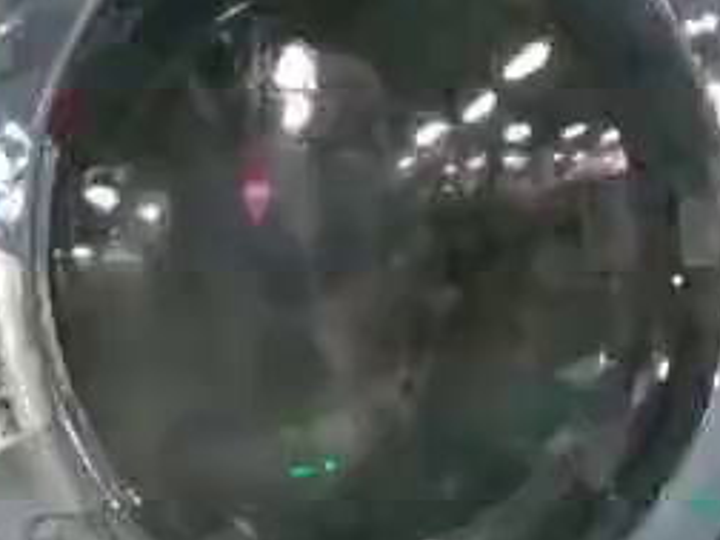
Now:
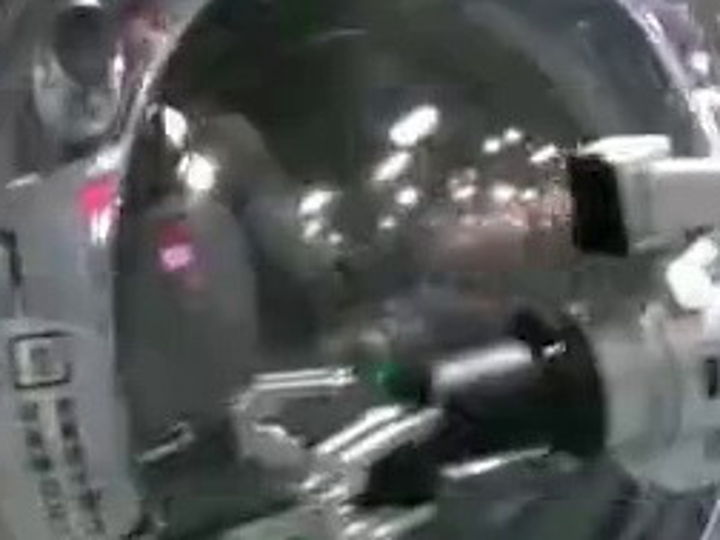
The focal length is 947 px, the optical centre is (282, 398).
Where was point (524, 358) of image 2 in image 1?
moved
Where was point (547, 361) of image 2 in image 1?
moved
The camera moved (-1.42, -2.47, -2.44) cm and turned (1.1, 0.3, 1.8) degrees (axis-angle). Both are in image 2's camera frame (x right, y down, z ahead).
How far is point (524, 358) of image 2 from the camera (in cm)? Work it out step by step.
Match in image 1: it moved, so can't triangulate
Depth by eye ~ 38.3 cm
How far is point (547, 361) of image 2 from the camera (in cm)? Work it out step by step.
Match in image 1: it moved, so can't triangulate
Depth by eye ~ 38.2 cm
